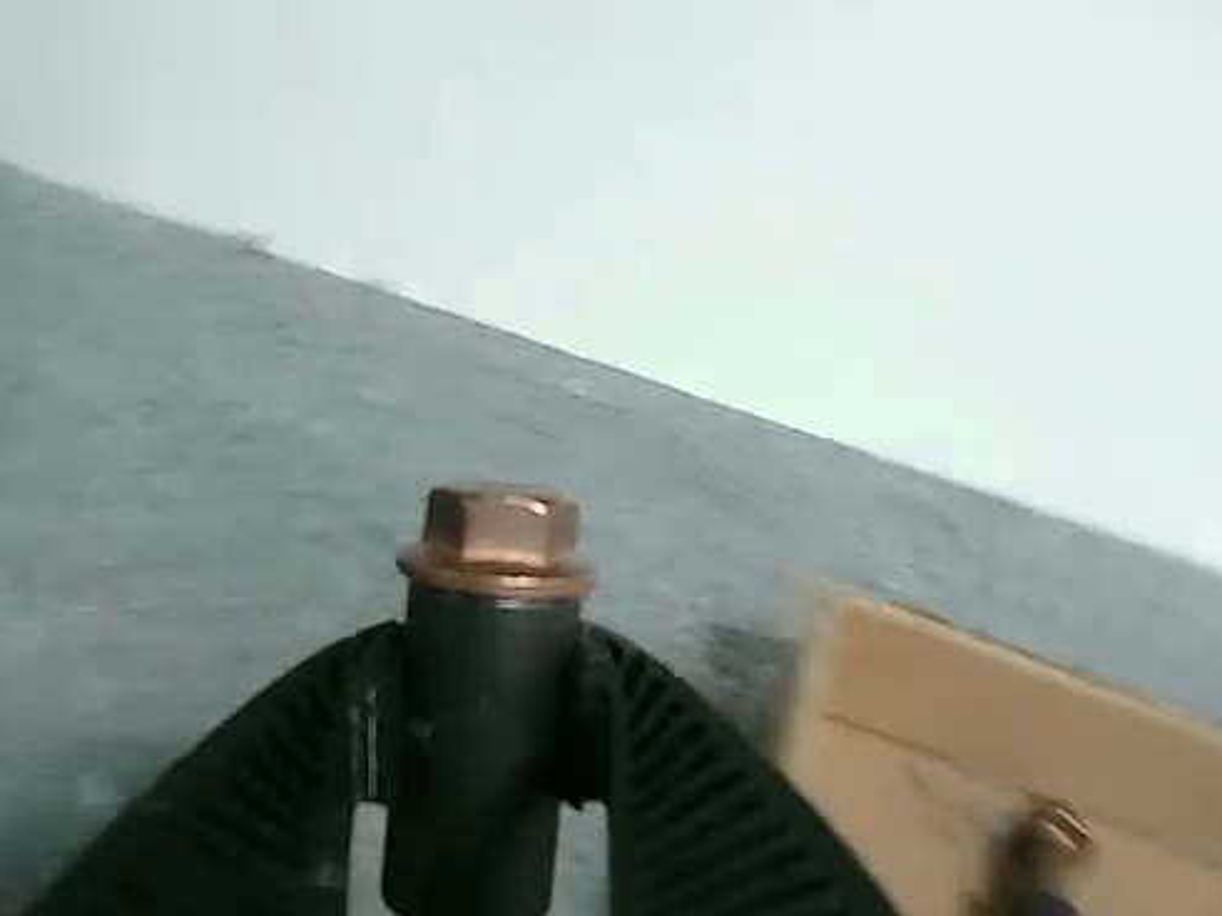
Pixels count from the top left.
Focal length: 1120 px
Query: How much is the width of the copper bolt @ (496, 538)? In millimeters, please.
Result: 12 mm.
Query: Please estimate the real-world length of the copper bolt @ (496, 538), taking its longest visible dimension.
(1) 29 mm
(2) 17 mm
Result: (2) 17 mm
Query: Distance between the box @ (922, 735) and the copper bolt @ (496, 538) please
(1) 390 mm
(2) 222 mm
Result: (2) 222 mm
